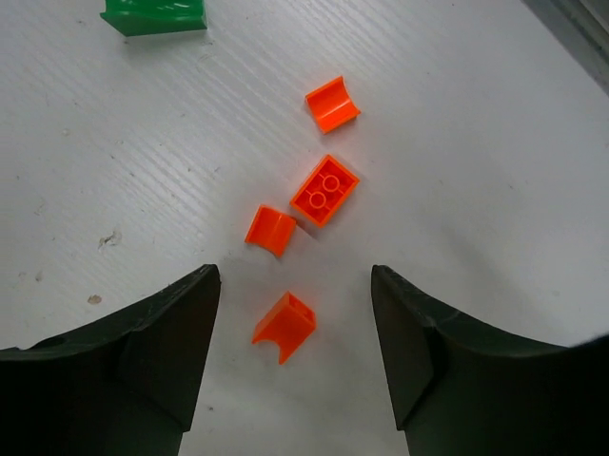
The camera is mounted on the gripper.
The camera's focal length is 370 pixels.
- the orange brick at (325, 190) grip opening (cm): 1.6
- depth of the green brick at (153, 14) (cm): 13.1
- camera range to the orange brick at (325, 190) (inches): 5.7
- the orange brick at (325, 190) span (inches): 0.9
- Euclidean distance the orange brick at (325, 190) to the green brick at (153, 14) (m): 0.088
